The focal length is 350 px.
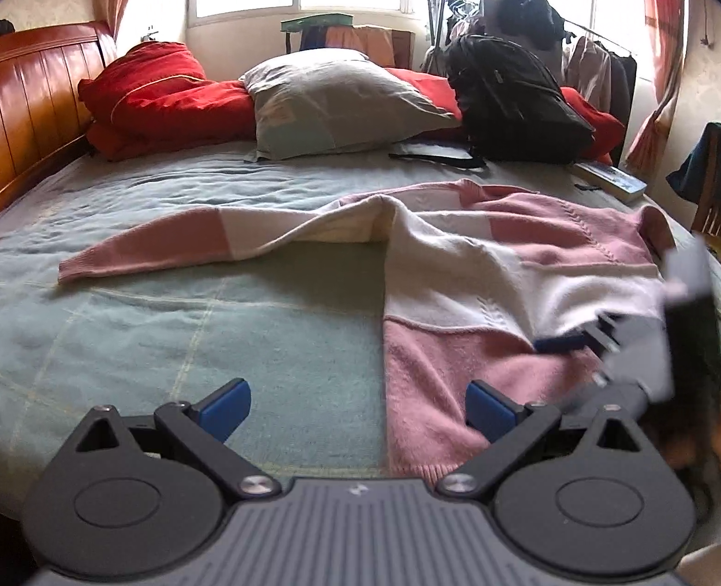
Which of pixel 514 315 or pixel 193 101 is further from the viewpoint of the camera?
pixel 193 101

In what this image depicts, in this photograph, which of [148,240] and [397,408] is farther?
[148,240]

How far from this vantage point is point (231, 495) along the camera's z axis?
0.060 metres

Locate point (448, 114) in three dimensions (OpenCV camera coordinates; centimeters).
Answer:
(20.4, -41.6, 70.7)

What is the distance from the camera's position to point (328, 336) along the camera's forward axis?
27.7 cm

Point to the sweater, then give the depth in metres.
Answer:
(455, 314), 0.300 metres

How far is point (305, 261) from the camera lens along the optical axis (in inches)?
14.06

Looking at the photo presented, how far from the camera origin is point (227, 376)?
9.43 inches

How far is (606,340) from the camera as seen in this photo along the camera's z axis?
0.673 feet

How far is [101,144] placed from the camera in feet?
2.294

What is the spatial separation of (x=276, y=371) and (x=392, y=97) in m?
0.674

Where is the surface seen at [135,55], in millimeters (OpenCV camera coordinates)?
(-727, -780, 737)

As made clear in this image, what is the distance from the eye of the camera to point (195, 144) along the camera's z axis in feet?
2.469

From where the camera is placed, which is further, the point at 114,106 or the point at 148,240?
the point at 114,106

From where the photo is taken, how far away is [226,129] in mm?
750

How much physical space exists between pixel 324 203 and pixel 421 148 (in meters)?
0.384

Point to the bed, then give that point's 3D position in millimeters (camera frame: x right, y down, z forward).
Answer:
[177, 323], at (-162, 26, 275)

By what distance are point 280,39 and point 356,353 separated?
2479 mm

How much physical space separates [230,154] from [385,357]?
2.064ft
